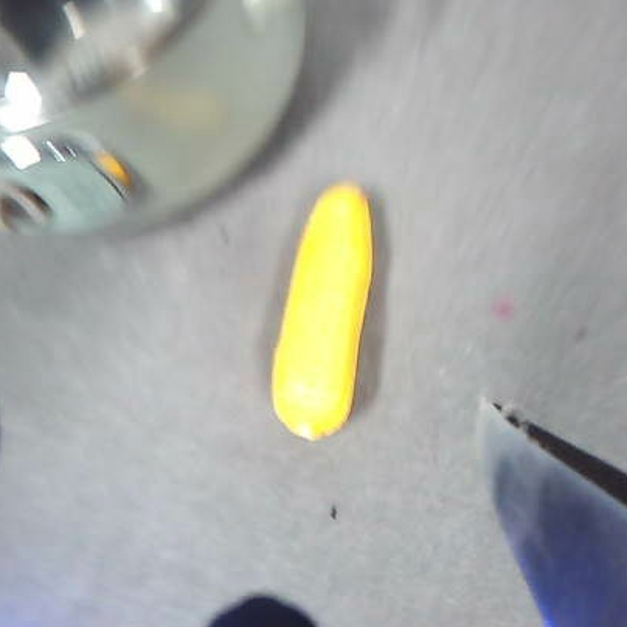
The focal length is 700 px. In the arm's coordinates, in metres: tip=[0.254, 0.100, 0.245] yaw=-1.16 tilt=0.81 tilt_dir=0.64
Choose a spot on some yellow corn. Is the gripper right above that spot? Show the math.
Yellow corn: at (314, 370)
Spot straight below the gripper: (358, 523)
Gap right in the image ~ -0.015 m
Gap up in the image ~ 0.070 m
Image right, in the arm's axes = (cos(yaw), sin(yaw)) = (cos(-1.16), sin(-1.16)) = (0.399, -0.917)
Image up, in the arm's axes = (-sin(yaw), cos(yaw)) = (0.917, 0.399)
Move = gap right * image right + gap up * image up = -0.015 * (0.399, -0.917) + 0.070 * (0.917, 0.399) = (0.058, 0.042) m
Goal = tip + move = (0.254, 0.100) + (0.058, 0.042) = (0.312, 0.142) m
Distance to move = sqrt(0.058**2 + 0.042**2) = 0.072 m
Lined up (within 0.02 m)? 0.072 >= 0.02, so no
